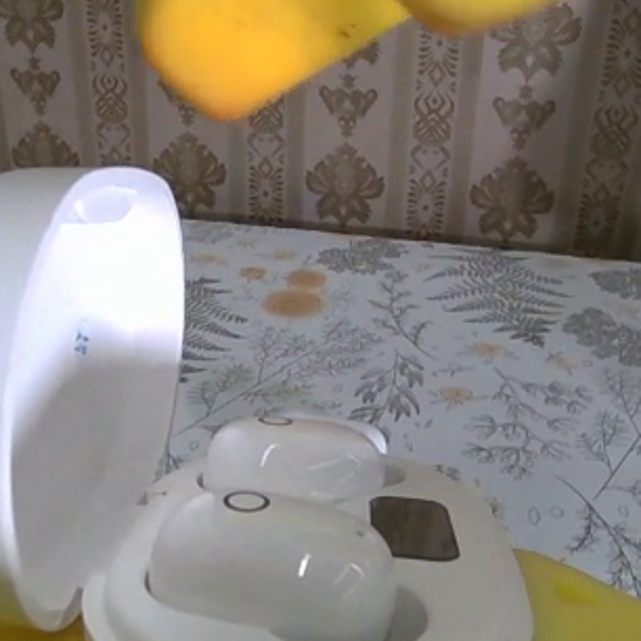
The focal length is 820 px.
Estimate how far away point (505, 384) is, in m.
0.460
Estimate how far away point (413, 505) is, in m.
0.085
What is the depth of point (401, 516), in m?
0.083
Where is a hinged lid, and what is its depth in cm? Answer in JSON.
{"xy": [47, 470], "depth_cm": 7.5}
